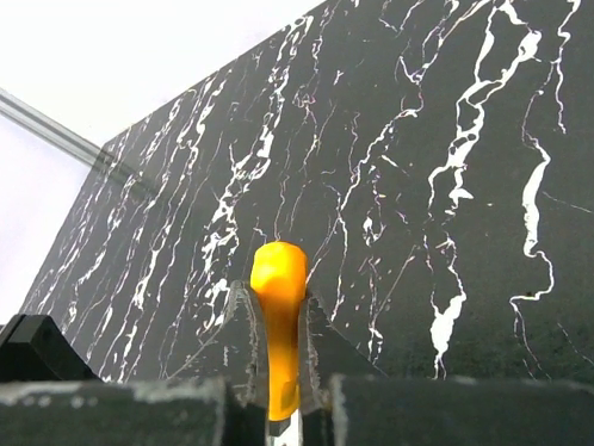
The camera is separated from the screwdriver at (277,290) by 12.5 centimeters.
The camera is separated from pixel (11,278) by 74.8 centimeters.
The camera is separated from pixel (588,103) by 21.6 centimeters.
